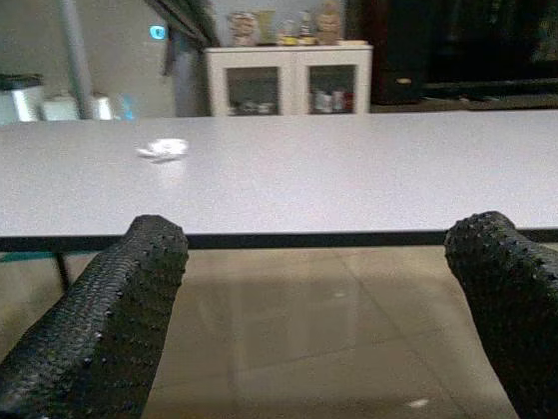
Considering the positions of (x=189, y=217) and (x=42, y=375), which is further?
(x=189, y=217)

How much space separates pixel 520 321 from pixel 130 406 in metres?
0.072

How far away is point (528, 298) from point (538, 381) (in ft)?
0.046

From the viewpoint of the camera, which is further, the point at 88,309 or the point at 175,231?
the point at 175,231

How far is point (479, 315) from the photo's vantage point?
3.48 inches

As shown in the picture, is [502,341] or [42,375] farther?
[502,341]

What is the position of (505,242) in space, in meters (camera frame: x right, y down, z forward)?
(0.047, 0.007, 0.082)

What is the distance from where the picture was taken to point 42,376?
5.5cm

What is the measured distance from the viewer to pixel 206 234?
1.244 feet

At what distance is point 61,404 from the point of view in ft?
0.178

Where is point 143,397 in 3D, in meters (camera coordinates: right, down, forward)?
(-0.026, 0.035, 0.077)

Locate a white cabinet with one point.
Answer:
[288, 80]

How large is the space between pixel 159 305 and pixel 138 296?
0.011 meters

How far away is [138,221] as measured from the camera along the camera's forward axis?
0.302 feet

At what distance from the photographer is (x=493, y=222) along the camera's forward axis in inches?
3.49

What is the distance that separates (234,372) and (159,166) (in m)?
0.664

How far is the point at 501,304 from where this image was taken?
0.261 feet

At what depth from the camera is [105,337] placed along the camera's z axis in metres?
0.062
